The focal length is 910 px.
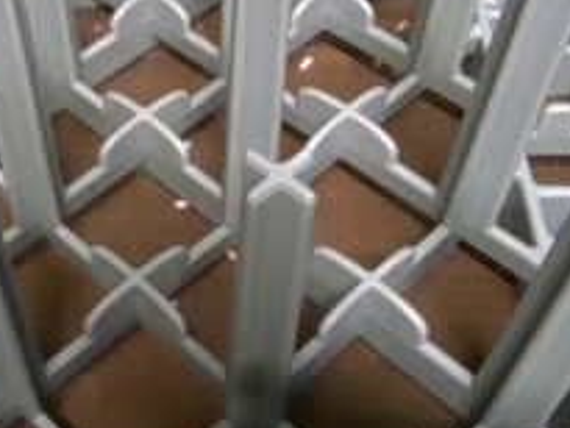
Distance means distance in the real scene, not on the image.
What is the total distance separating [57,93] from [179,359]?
9.3 cm

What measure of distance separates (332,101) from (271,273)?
0.105 m

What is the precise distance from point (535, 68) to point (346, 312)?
6.2 cm

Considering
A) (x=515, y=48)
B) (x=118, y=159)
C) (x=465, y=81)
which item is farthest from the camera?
(x=465, y=81)

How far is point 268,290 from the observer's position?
0.518 ft

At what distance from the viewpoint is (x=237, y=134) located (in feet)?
0.660

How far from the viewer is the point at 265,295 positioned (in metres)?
0.158

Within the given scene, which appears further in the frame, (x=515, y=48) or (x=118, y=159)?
(x=118, y=159)

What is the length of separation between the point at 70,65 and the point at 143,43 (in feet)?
0.090

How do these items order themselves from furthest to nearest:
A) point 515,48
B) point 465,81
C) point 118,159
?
point 465,81
point 118,159
point 515,48

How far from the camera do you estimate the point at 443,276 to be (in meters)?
0.237

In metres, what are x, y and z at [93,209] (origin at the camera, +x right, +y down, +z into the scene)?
(-0.052, -0.001, 0.242)

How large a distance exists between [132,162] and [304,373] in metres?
0.074

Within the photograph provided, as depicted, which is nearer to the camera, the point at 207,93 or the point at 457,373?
the point at 457,373

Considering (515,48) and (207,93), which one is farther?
(207,93)

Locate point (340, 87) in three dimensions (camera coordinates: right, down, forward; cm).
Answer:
(1.4, -3.7, 27.7)

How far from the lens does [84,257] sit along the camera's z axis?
0.219 m

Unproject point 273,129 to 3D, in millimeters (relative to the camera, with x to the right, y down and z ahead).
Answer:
(-3, -18, 201)

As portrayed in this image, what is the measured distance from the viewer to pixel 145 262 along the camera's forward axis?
0.235 metres

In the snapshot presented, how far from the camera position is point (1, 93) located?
18.8cm

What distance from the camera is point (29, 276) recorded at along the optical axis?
0.229 meters

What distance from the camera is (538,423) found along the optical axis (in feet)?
0.635
